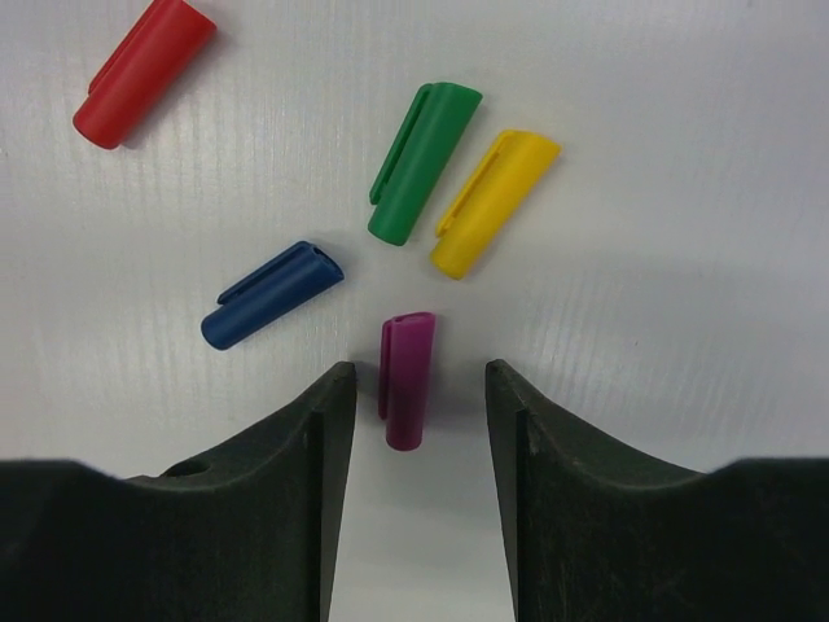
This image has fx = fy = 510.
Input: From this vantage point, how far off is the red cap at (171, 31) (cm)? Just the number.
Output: 11.4
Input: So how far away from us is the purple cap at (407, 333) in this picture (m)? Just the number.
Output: 0.138
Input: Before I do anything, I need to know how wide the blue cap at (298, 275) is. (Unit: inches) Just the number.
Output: 0.5
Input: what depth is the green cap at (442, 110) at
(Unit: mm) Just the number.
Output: 119
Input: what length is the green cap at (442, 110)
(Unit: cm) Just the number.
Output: 4.0
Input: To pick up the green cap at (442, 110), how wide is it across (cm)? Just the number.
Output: 1.4
